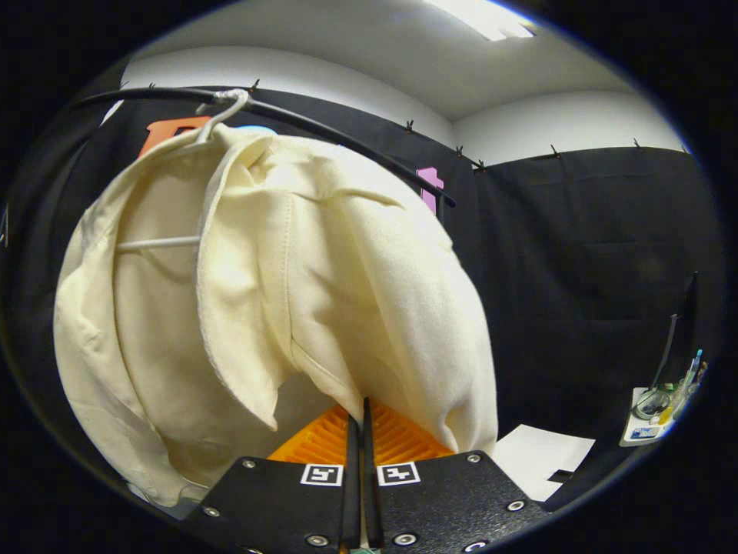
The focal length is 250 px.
Compared with the surface at (471, 271), is the surface at (460, 436) farther from the camera?
Answer:
nope
The surface at (471, 271) and the surface at (460, 436): distance in mm? Leave out the unit.
Answer:
1333
Identify the one closer to the camera: the surface at (290, 305) or the surface at (457, 122).
Answer:
surface at (290, 305)
What depth does the camera see the surface at (435, 110) at in mm? Leave out the unit.
Answer:
2177
Tell me the depth offset from the surface at (405, 430) to the surface at (330, 124). (Unit: mm) Leave out the unit.
Answer:
787
